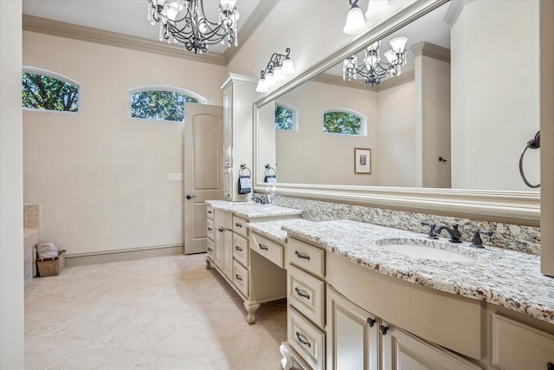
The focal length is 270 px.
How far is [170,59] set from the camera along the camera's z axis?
415 centimetres

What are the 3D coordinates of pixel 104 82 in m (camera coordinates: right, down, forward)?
(-2.40, -1.42, 3.74)

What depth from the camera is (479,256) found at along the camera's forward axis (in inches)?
38.5

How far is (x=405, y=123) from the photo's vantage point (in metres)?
1.58

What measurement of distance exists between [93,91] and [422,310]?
444 cm

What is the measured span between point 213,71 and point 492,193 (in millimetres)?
4291

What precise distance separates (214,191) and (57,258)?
2122 mm

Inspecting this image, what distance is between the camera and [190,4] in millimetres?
2240

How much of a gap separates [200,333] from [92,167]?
2.92 meters

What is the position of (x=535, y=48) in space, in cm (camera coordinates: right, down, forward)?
(94, -50, 98)

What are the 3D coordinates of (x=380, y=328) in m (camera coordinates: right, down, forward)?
(0.37, 0.51, 0.95)

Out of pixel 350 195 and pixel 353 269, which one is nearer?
pixel 353 269

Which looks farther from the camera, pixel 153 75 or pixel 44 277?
pixel 153 75

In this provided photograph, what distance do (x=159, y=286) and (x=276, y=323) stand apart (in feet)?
4.88

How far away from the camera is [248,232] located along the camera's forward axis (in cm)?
221

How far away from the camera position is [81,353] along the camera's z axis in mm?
1798

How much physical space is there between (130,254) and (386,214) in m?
3.72

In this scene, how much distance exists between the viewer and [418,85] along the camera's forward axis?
1.47 metres

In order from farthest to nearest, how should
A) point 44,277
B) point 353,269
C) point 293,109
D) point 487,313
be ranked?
point 44,277
point 293,109
point 353,269
point 487,313

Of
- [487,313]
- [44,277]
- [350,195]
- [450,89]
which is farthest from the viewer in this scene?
[44,277]

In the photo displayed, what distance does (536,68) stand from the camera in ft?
3.20

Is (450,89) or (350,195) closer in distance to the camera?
(450,89)

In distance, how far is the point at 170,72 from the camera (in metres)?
4.15
